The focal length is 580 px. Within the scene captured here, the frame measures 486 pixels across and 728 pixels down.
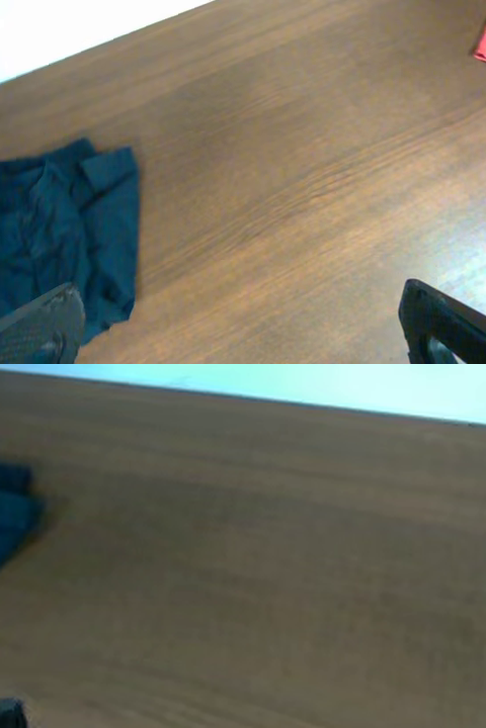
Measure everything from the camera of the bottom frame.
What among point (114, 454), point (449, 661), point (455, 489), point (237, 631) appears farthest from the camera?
point (114, 454)

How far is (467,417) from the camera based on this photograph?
65.1 cm

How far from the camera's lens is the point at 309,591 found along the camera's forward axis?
1.896 ft

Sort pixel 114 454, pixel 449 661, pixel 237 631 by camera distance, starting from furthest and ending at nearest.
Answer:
pixel 114 454, pixel 237 631, pixel 449 661

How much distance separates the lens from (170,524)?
2.153 feet

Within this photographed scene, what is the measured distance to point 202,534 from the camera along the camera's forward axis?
2.101ft

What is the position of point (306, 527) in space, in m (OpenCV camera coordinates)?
(0.070, -0.020, 0.620)

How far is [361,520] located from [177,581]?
0.21m

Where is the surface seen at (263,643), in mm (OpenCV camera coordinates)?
(22, 94, 557)

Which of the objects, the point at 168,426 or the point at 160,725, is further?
the point at 168,426

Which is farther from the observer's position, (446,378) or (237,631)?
(446,378)

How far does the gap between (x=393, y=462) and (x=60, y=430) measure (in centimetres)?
43.6

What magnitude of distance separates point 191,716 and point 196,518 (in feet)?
0.73

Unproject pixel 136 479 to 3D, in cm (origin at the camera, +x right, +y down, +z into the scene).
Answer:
(-12.6, -8.0, 70.3)

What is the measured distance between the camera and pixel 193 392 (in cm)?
76.7

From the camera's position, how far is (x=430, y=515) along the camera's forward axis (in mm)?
598

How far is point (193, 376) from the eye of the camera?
2.456 ft

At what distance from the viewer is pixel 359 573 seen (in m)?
0.58

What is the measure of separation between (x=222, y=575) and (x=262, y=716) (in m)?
0.15

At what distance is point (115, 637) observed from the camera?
1.943 feet

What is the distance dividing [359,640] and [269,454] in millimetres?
258

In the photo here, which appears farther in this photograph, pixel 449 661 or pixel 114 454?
pixel 114 454

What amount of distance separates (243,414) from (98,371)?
22.5 centimetres
